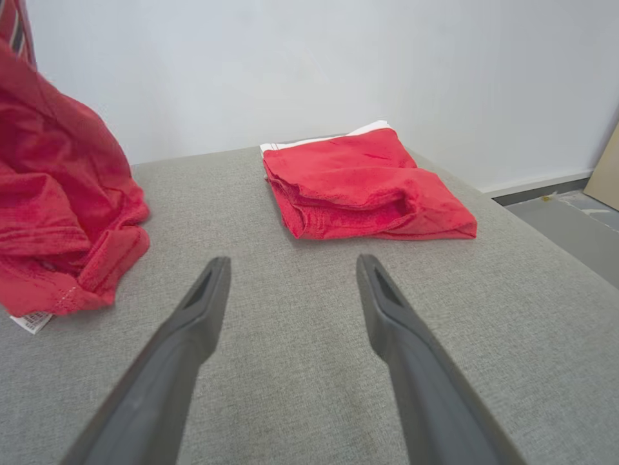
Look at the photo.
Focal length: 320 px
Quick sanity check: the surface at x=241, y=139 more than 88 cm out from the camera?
no
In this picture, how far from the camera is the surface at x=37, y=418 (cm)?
roughly 14.9 cm
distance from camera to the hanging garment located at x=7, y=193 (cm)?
roughly 18.1 cm
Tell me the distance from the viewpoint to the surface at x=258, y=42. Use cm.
roughly 54.3 cm
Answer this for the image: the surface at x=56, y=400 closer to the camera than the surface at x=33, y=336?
yes
